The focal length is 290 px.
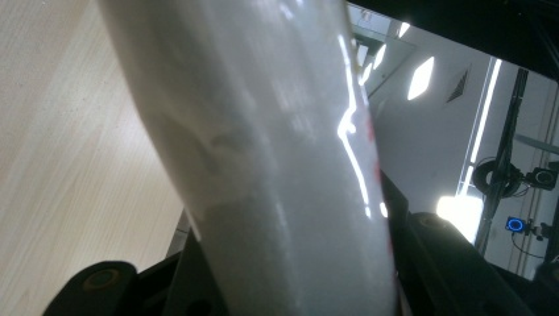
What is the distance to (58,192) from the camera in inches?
8.89

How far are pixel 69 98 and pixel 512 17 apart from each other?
1.660ft

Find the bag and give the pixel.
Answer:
(264, 158)

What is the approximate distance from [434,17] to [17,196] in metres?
0.478

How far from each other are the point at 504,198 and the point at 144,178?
26.99 inches

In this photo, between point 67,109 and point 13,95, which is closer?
point 13,95

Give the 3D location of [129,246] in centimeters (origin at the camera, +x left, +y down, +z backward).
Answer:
(20.4, 12.2, -39.0)

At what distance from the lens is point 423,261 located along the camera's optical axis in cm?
6.1

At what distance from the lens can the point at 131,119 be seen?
29.6 centimetres

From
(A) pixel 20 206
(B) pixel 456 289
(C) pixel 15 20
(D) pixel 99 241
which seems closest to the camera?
(B) pixel 456 289

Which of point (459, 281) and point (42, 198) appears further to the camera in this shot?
point (42, 198)

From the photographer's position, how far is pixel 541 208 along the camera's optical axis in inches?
22.62

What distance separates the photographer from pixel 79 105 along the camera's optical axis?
0.219 meters

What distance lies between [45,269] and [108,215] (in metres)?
0.079

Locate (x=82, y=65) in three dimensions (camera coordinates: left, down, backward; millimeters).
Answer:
(144, -68, -208)

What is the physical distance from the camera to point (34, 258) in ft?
0.738

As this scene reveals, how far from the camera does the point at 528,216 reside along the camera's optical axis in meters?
0.592

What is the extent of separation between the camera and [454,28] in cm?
38.7
